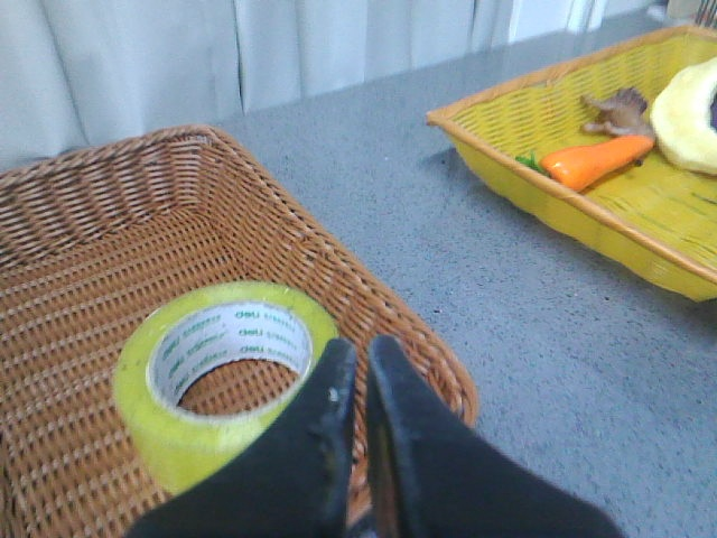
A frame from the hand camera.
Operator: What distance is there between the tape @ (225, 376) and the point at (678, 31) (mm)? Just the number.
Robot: 625
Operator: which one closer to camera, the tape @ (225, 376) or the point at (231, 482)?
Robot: point at (231, 482)
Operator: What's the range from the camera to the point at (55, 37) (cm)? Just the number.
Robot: 48.8
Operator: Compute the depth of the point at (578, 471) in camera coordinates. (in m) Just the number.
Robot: 0.298
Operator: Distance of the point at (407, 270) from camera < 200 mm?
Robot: No.
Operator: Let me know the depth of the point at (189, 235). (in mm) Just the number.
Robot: 420
